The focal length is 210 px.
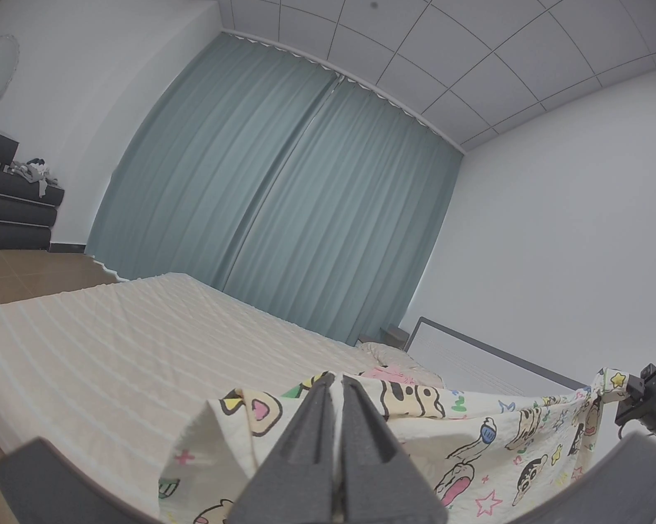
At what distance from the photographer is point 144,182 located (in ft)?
5.091

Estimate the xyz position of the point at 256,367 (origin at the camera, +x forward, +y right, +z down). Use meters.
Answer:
(0.753, -0.279, 0.405)

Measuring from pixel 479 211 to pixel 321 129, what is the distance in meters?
1.672

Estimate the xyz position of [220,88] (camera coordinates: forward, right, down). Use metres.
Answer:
(1.671, -1.083, -1.746)

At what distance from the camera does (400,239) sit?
2.067 metres

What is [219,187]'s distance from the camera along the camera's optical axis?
67.18 inches

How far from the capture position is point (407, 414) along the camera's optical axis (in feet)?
0.258

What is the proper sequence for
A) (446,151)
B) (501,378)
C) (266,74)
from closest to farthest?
(501,378) → (266,74) → (446,151)

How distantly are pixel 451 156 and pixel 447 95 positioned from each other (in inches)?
30.10

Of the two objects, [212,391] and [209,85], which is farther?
[209,85]

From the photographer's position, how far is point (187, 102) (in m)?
1.604

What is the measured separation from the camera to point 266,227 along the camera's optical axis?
1801mm

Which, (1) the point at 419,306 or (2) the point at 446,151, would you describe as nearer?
(1) the point at 419,306

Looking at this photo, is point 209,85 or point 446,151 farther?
point 446,151

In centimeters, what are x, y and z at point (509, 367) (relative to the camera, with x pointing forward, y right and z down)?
(87.5, 99.5, 57.9)

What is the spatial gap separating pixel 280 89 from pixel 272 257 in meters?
1.693

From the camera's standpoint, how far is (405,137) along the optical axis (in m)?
2.075

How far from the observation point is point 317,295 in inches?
74.64

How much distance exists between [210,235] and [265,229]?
0.480 m

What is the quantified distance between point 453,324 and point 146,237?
2.658m

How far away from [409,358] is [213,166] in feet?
7.720

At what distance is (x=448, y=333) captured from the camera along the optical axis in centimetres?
143.0

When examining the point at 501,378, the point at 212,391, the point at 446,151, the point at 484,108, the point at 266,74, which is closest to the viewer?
the point at 212,391
